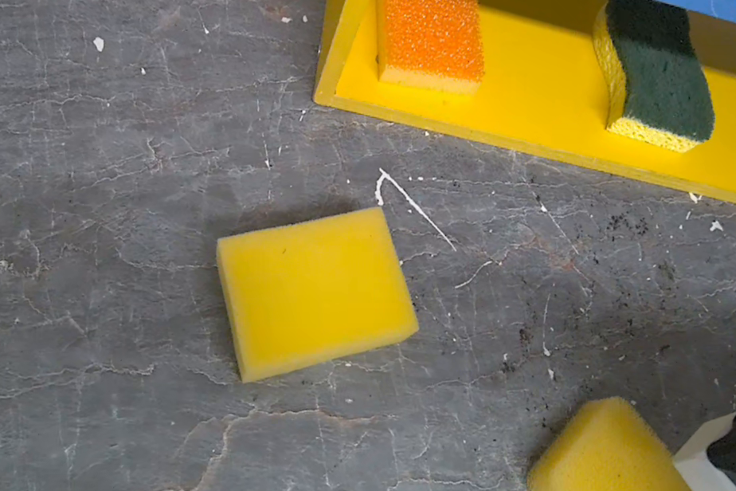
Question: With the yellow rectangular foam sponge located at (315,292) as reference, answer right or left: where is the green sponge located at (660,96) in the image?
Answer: right

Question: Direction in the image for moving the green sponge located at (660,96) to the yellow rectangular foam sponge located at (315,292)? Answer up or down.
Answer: down

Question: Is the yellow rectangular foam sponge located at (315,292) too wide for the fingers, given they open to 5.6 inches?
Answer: nope

